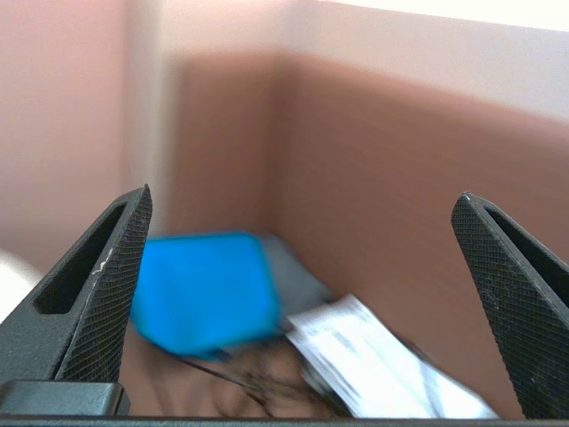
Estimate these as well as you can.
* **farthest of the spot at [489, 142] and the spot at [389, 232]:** The spot at [389, 232]
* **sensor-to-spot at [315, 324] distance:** 27.5 inches
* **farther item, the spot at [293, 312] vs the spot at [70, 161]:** The spot at [293, 312]
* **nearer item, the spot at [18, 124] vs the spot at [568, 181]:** The spot at [568, 181]
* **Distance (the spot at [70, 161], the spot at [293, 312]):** 20.4 inches
